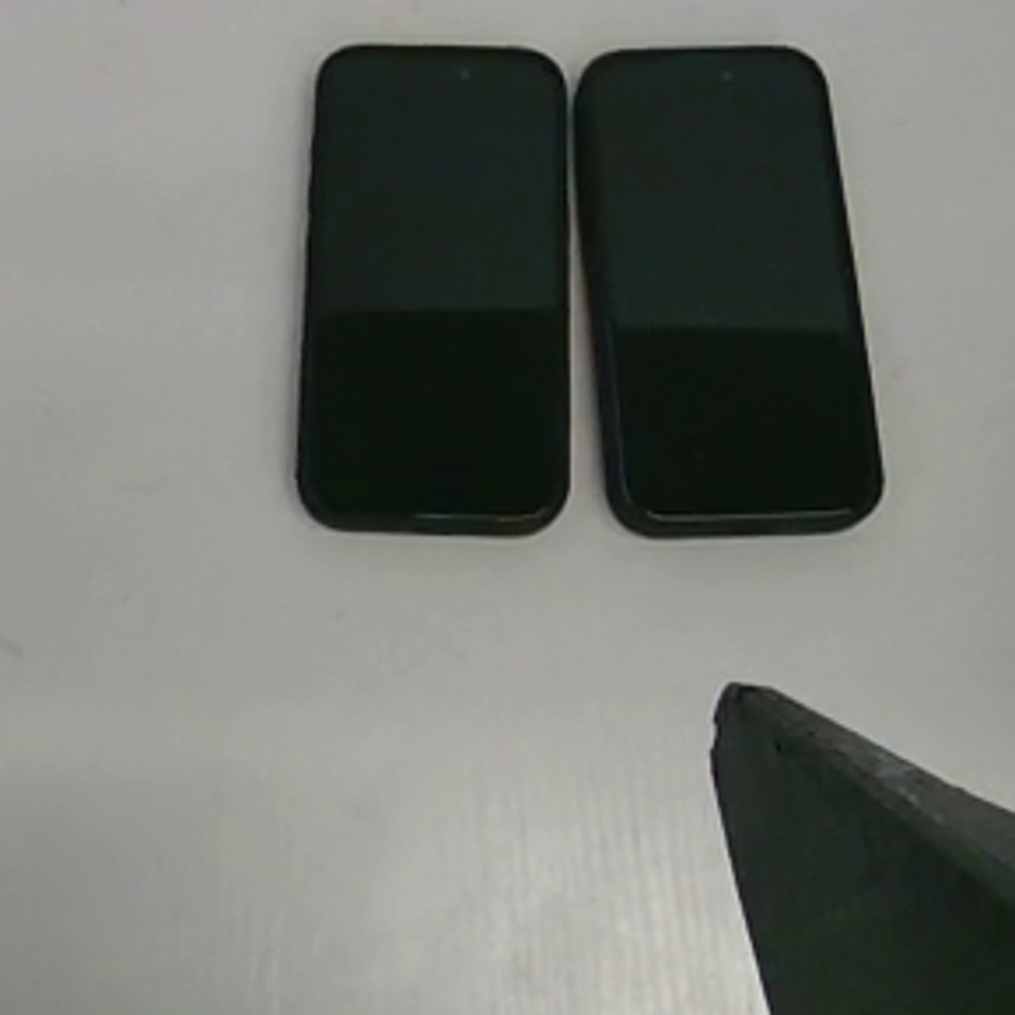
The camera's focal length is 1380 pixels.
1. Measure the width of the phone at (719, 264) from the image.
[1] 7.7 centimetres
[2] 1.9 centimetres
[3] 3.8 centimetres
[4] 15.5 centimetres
1
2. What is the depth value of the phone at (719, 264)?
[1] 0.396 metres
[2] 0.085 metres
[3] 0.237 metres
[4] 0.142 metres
1
